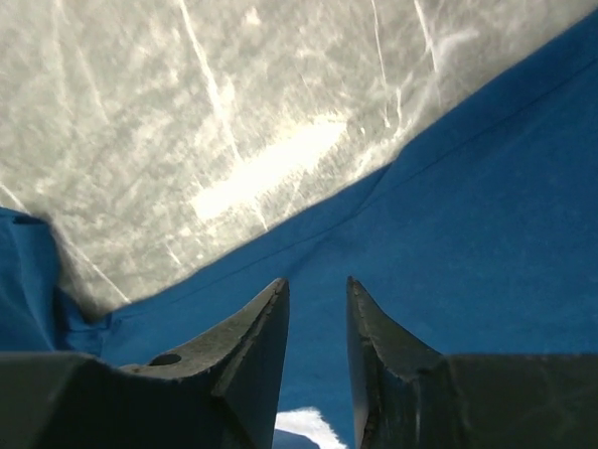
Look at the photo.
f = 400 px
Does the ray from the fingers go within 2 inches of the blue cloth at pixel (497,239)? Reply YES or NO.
NO
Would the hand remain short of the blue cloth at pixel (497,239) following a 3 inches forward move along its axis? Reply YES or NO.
NO
